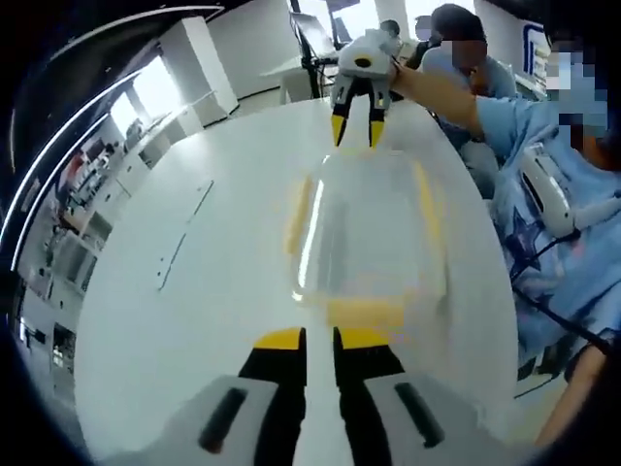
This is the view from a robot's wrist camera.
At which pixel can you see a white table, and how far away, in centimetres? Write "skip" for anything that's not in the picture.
column 184, row 291, 28.5 cm
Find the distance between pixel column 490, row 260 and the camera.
~20.1 cm
